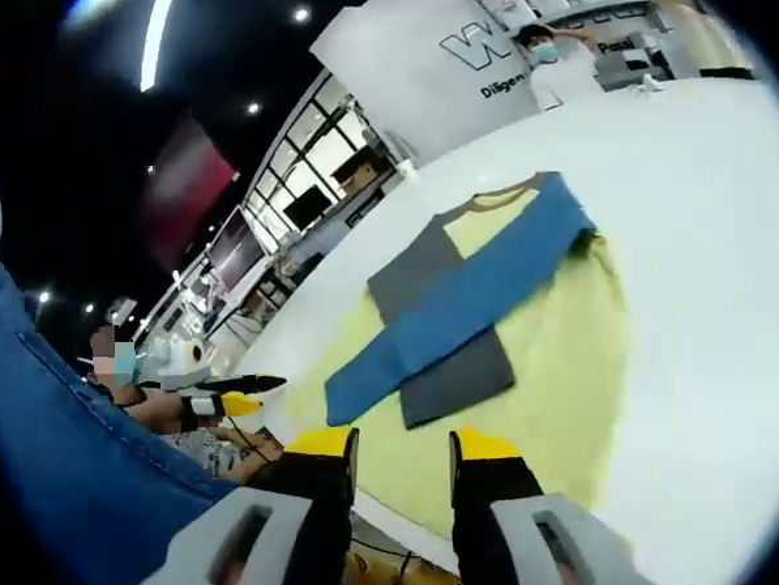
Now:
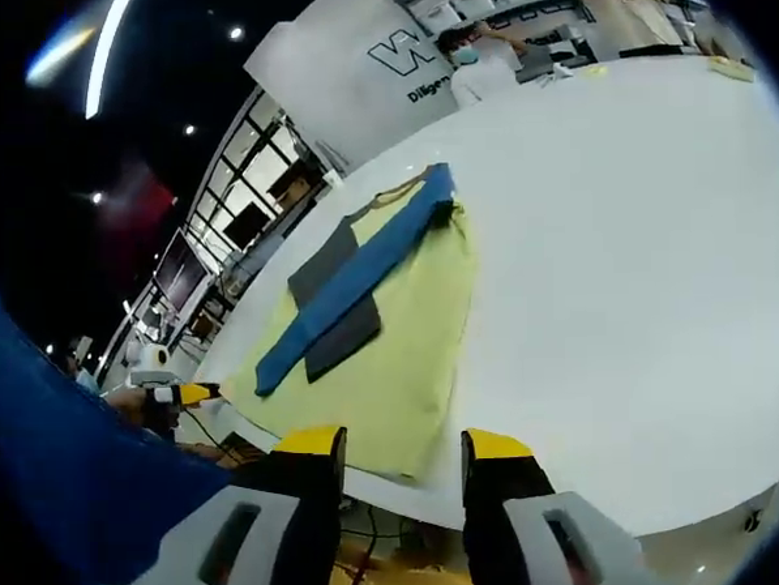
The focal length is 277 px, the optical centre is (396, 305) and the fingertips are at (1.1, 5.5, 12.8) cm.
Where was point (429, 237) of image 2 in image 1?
[565, 268]
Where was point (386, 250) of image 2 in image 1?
[509, 273]
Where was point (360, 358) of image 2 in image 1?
[488, 414]
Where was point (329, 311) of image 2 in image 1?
[433, 338]
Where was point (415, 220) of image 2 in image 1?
[546, 244]
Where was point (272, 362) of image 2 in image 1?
[349, 384]
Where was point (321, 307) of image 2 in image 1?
[420, 329]
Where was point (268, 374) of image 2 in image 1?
[343, 399]
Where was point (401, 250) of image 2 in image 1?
[533, 280]
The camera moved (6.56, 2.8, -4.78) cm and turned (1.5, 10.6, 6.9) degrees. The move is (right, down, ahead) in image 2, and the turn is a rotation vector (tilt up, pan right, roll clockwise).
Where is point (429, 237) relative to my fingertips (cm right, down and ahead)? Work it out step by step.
Same point in image 1: (565, 268)
Lens distortion: too large to triangulate
Depth ≈ 28.0 cm
Right of the camera ≈ 3.4 cm
Down from the camera ≈ -7.1 cm
Offset = (right, down, depth) - fingertips = (3.4, -7.1, 28.0) - (1.1, 5.5, 12.8) = (2.3, -12.6, 15.2) cm
Between the fingers? no
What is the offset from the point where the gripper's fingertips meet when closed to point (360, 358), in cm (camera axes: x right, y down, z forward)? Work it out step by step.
Same point in image 1: (488, 414)
Lens distortion: too large to triangulate
Depth ≈ 22.0 cm
Right of the camera = (x - centre x) * depth / focal length = (360 - 396) * 22.0 / 277 = -2.9 cm
Down from the camera = (y - centre y) * depth / focal length = (358 - 305) * 22.0 / 277 = 4.2 cm
Offset = (right, down, depth) - fingertips = (-2.9, 4.2, 22.0) - (1.1, 5.5, 12.8) = (-4.0, -1.3, 9.2) cm
Between the fingers? no
